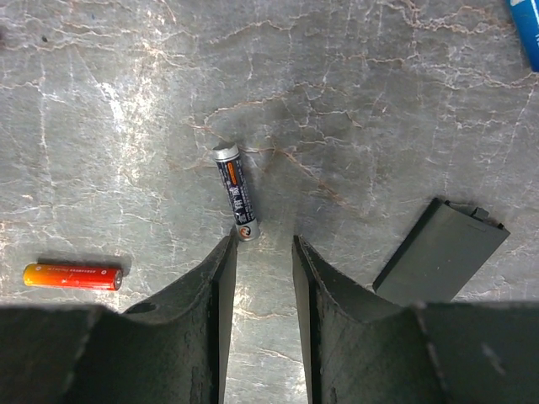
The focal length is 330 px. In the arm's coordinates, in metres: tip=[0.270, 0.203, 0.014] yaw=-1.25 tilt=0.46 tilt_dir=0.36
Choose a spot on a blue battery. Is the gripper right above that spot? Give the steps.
Blue battery: pixel (525, 17)
Going straight down, the gripper lands at: (263, 239)
Offset right in the picture ≈ 0.085 m
Offset up in the picture ≈ 0.089 m
Picture right, in the arm's axes = (cos(yaw), sin(yaw)) = (cos(-1.25), sin(-1.25)) = (0.315, -0.949)
Picture up, in the arm's axes = (-sin(yaw), cos(yaw)) = (0.949, 0.315)
Move = offset right · picture right + offset up · picture up = 0.085 · (0.315, -0.949) + 0.089 · (0.949, 0.315) = (0.111, -0.053) m
Goal = tip + move = (0.270, 0.203) + (0.111, -0.053) = (0.381, 0.150) m
Length of the move = √(0.111² + (-0.053)²) = 0.123 m
Lined up (within 0.02 m)? 0.123 ≥ 0.02, so no
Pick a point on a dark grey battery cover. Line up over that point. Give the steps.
Dark grey battery cover: pixel (450, 243)
Going straight down, the gripper lands at: (263, 239)
Offset right in the picture ≈ 0.083 m
Offset up in the picture ≈ 0.001 m
Picture right, in the arm's axes = (cos(yaw), sin(yaw)) = (cos(-1.25), sin(-1.25)) = (0.315, -0.949)
Picture up, in the arm's axes = (-sin(yaw), cos(yaw)) = (0.949, 0.315)
Move = offset right · picture right + offset up · picture up = 0.083 · (0.315, -0.949) + 0.001 · (0.949, 0.315) = (0.027, -0.078) m
Goal = tip + move = (0.270, 0.203) + (0.027, -0.078) = (0.297, 0.125) m
Length of the move = √(0.027² + (-0.078)²) = 0.083 m
Already lined up (within 0.02 m)? 0.083 ≥ 0.02, so no
